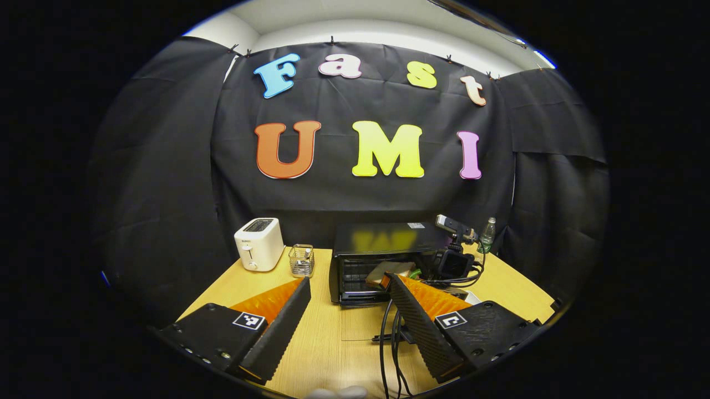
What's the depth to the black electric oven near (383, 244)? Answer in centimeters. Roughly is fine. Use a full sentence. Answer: In camera coordinates, the black electric oven near (383, 244) has a depth of 39 centimeters.
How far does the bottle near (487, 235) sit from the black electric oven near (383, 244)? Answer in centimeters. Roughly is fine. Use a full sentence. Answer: The segment joining the black electric oven near (383, 244) and the bottle near (487, 235) has a length of 42 centimeters.
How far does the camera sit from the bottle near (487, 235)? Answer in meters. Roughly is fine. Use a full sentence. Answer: The bottle near (487, 235) lies at roughly 0.49 meters from the camera.
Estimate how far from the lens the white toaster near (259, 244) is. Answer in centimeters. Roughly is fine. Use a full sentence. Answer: The depth of the white toaster near (259, 244) is 46 centimeters.
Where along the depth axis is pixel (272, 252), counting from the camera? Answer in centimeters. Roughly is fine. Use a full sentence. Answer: The camera sees pixel (272, 252) at a depth of 52 centimeters.
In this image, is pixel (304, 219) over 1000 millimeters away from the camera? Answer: No
